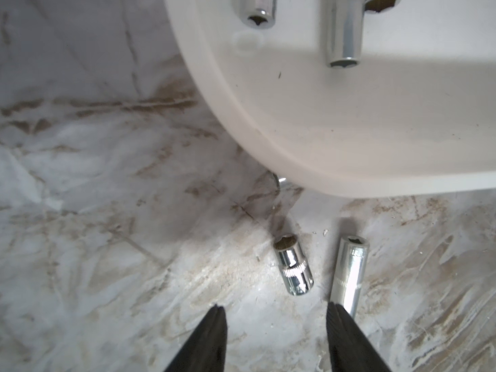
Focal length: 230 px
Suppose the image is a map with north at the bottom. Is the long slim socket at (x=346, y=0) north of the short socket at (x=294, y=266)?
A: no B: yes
A

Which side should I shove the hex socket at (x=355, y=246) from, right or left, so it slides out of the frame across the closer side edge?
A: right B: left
B

